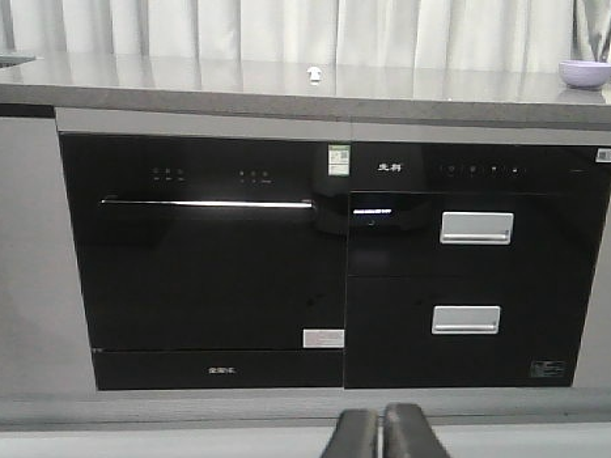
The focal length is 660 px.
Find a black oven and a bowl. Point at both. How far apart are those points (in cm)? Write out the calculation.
Black oven: at (211, 238), depth: about 143.6 cm
Bowl: at (582, 75), depth: about 156.1 cm
Gap in the image plane: about 93.7 cm
Depth gap = 156.1 - 143.6 = 12.5 cm
Straight-line distance = sqrt(gap in the image plane^2 + depth gap^2) = sqrt(93.7^2 + 12.5^2) = 94.5 cm
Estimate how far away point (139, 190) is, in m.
1.38
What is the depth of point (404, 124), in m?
1.37
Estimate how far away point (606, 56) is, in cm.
194.1
